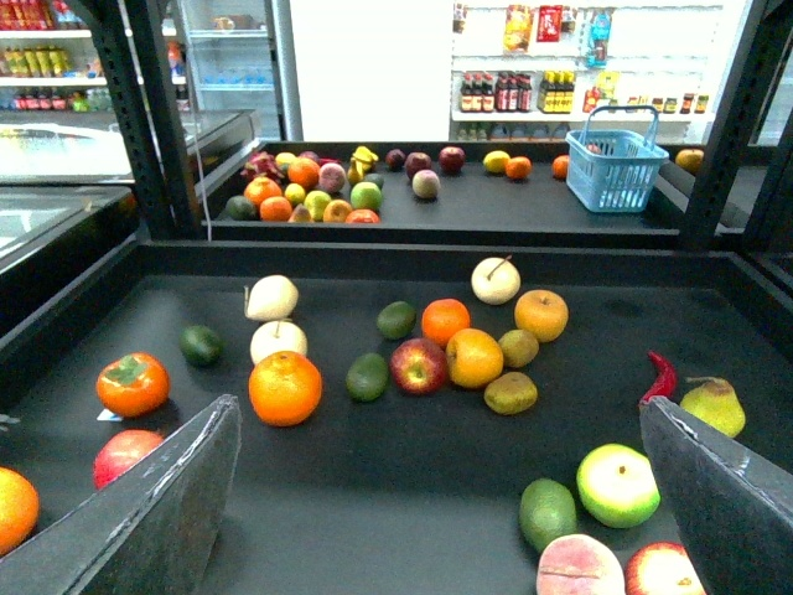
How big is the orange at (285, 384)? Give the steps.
Real size ≈ 9.6 cm
Edges: (285, 351), (285, 425)
Size in pixels = 425 - 351 = 74 px
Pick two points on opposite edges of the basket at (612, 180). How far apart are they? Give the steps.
Real size ≈ 26.0 cm
Edges: (570, 159), (667, 159)
Size in pixels = 667 - 570 = 97 px
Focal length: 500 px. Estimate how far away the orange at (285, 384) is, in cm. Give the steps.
Distance = focal length × real size / size in pixels = 500 × 9.6 / 74 = 64.9 cm
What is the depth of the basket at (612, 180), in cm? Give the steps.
Distance = focal length × real size / size in pixels = 500 × 26.0 / 97 = 134.0 cm
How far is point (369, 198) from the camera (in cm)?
137.0
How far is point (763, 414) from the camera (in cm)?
66.3
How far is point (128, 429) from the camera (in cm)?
66.0
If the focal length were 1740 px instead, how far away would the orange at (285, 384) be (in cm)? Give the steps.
Distance = focal length × real size / size in pixels = 1740 × 9.6 / 74 = 225.7 cm
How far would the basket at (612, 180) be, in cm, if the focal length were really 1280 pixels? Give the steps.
Distance = focal length × real size / size in pixels = 1280 × 26.0 / 97 = 343.1 cm
